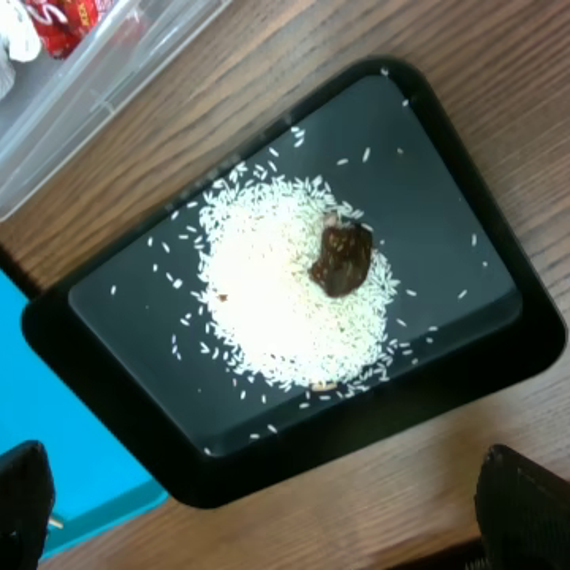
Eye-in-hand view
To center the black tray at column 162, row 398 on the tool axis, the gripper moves 2.9 inches to the left and 6.3 inches down.
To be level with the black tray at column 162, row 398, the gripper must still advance 9.1 inches.
